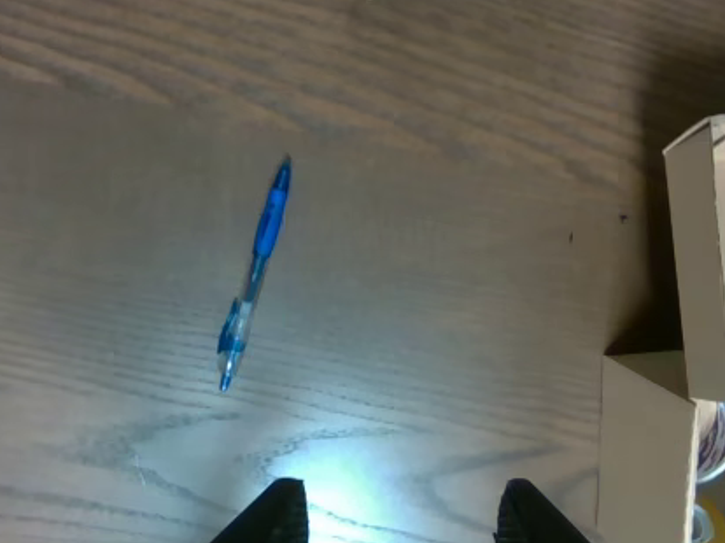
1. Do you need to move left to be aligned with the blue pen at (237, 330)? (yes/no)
Yes
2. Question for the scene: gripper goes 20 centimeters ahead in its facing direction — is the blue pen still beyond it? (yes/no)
Yes
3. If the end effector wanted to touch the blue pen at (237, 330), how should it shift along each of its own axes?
9.8 centimeters left; 9.4 centimeters down; 23.8 centimeters forward
